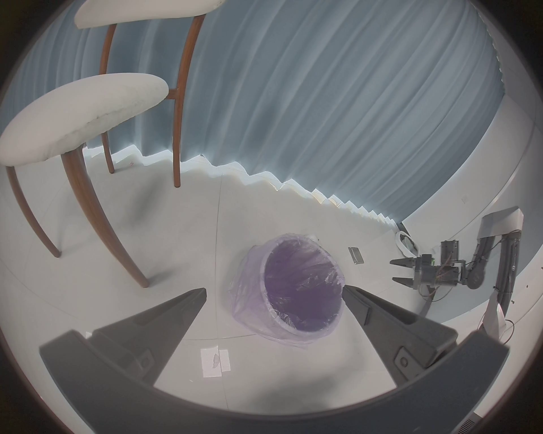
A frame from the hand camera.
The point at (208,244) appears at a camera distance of 0.50 meters.
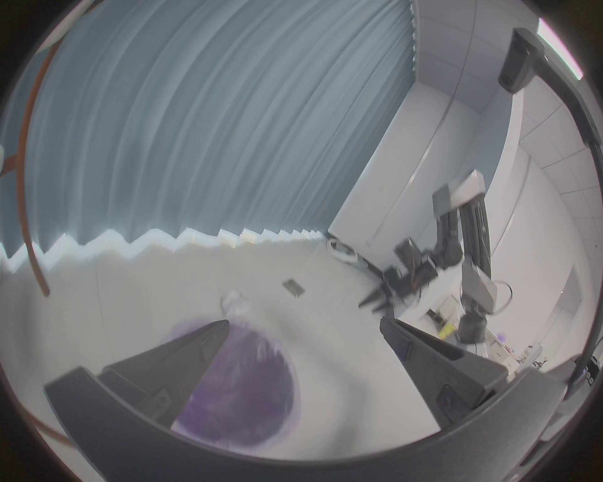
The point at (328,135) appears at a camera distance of 1.04 meters.
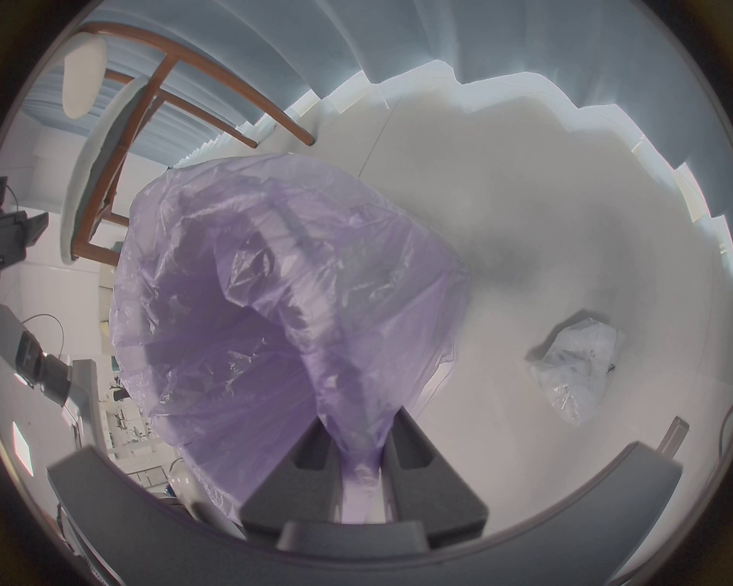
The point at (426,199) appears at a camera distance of 0.29 meters.
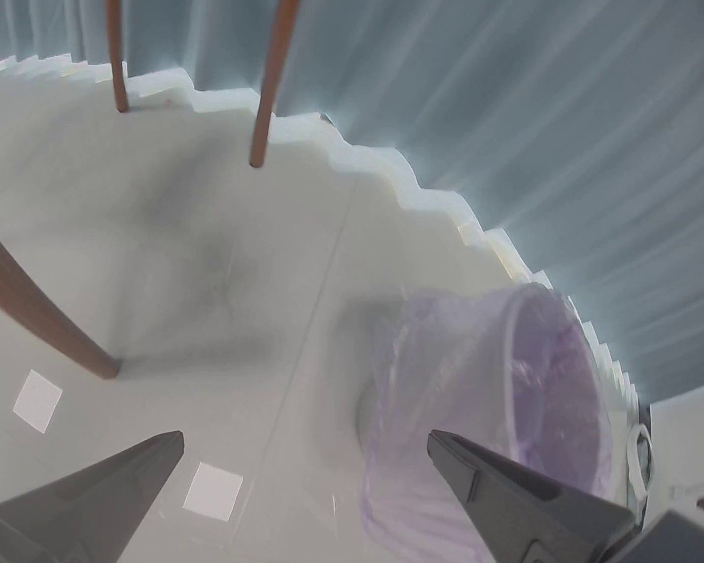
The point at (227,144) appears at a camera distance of 0.46 meters.
